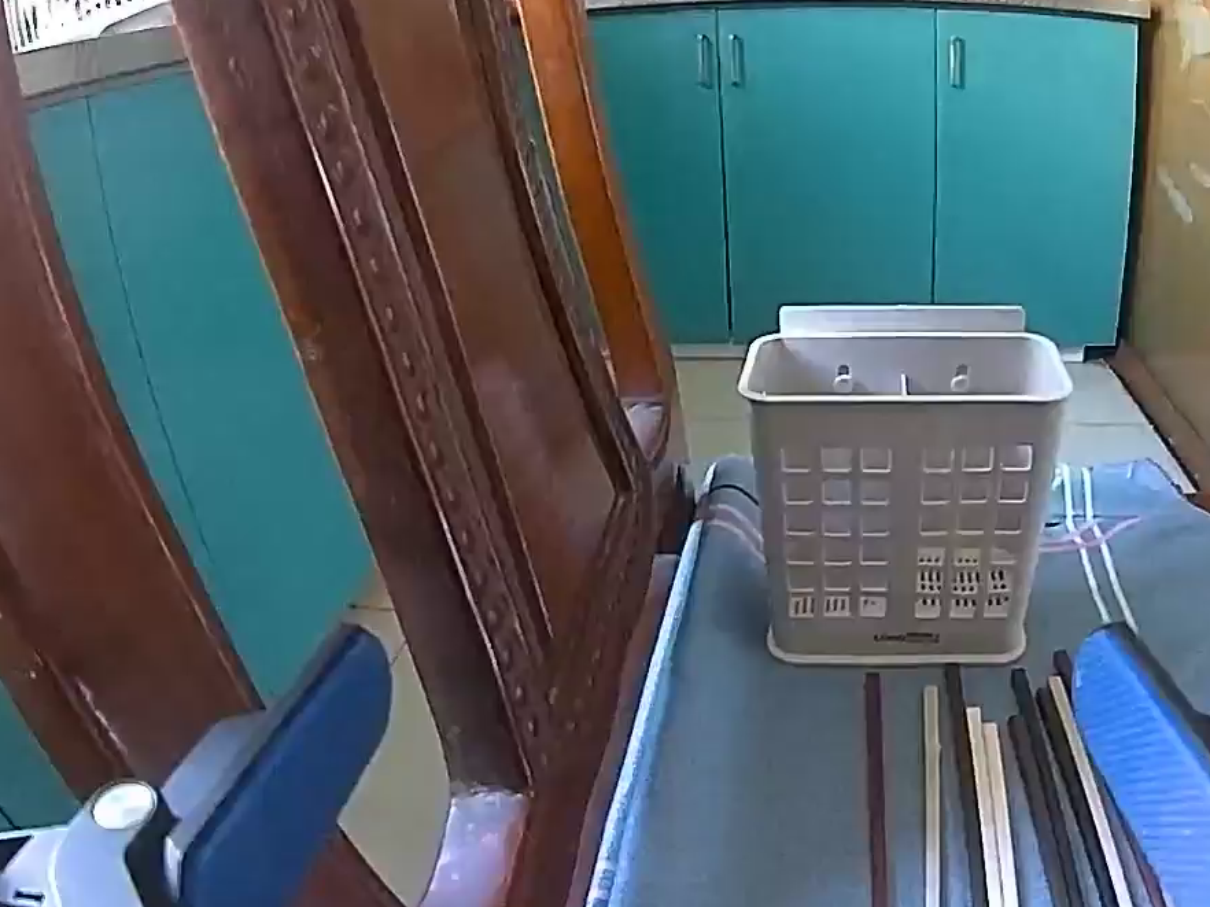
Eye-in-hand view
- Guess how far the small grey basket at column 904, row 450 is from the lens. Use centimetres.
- 36.0 centimetres
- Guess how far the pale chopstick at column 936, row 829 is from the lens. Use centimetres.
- 31.6 centimetres
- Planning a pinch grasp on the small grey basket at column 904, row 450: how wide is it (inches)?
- 5.2 inches
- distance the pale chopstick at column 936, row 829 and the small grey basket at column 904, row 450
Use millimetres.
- 166 millimetres
